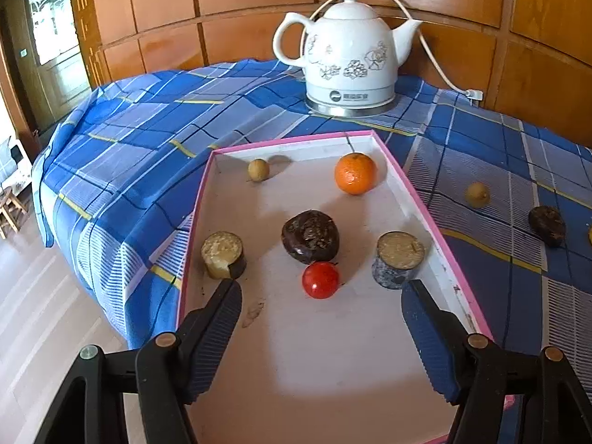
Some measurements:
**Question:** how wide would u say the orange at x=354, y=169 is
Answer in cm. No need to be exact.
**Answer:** 4

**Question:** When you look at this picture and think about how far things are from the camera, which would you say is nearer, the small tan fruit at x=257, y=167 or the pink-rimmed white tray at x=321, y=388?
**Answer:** pink-rimmed white tray

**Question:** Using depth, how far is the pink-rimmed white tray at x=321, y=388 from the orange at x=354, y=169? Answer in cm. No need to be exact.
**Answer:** 19

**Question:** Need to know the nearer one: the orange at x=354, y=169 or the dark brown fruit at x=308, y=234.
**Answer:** dark brown fruit

